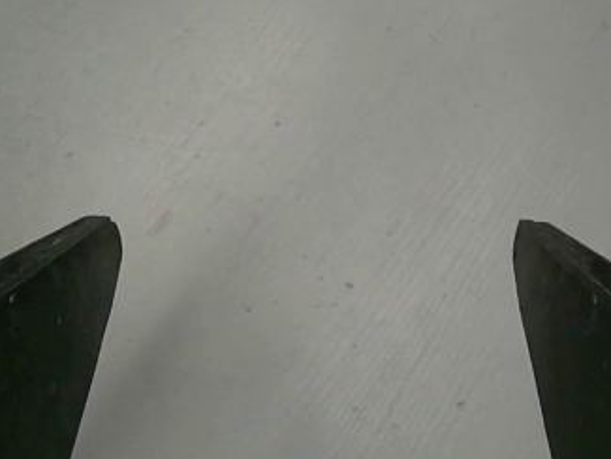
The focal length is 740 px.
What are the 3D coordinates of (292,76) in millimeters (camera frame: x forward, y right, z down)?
(306, -5, -64)

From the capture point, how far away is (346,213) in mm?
304

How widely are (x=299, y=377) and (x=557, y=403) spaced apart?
0.180m

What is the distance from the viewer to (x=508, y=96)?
320 mm

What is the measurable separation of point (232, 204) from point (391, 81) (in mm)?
86

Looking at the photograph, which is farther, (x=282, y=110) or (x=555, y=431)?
(x=282, y=110)

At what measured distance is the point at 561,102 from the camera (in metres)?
0.323

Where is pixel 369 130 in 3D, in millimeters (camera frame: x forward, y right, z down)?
(309, 27, -42)

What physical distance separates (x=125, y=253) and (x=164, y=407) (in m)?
0.060

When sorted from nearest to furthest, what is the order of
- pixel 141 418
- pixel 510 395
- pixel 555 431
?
1. pixel 555 431
2. pixel 141 418
3. pixel 510 395

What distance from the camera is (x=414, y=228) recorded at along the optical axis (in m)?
0.308

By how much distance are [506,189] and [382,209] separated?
2.22 inches

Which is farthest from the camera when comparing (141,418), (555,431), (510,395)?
(510,395)

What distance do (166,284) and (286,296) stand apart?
4.7 centimetres

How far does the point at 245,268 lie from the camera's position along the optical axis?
0.971 feet

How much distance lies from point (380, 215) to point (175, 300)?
0.291ft

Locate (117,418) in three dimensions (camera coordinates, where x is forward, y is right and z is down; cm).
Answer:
(28.4, -6.9, 6.9)

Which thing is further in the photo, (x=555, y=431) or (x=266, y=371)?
(x=266, y=371)

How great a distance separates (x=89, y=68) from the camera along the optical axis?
11.57 inches

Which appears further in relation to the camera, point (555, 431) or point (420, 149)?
point (420, 149)

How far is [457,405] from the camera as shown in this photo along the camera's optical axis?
304 mm

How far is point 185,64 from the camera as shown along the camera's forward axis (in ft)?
0.983

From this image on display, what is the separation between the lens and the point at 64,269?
0.417ft
